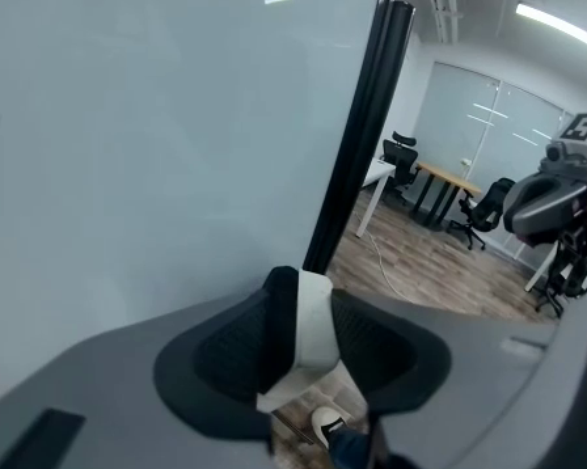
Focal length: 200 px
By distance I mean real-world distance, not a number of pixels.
distance between the spot at pixel 278,290 and the spot at pixel 440,220: 3.3 m.
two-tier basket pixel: Not in frame.
depth to the spot at pixel 443,58: 1.9 m.
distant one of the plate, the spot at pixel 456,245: Not visible.
less depth (the spot at pixel 395,199 vs the eraser): The eraser.
